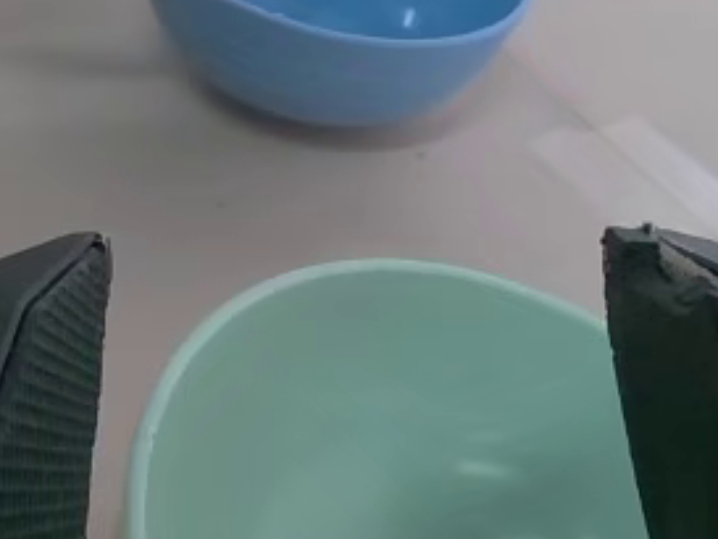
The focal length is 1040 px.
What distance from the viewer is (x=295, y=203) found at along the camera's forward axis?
30.8cm

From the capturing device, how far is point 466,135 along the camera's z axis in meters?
0.360

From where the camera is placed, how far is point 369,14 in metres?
0.376

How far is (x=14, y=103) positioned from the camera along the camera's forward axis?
0.301 m

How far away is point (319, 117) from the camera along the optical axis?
314mm

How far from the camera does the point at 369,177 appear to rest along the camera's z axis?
328 mm

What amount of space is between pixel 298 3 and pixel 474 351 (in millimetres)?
189

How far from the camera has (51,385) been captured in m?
0.077

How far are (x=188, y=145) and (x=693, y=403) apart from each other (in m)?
0.246

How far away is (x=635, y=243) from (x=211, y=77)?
23.1cm

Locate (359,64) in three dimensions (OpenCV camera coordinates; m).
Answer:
(0.000, -0.059, 0.293)

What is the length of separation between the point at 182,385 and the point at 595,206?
212 millimetres

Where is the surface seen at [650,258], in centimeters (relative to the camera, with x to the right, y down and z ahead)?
(2.5, -0.1, 9.4)

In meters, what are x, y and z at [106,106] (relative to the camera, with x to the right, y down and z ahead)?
(-0.078, -0.051, 0.313)

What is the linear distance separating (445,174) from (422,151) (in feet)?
0.040

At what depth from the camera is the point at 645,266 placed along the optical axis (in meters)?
0.095

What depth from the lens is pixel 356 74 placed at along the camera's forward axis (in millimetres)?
297

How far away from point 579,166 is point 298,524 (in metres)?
0.196
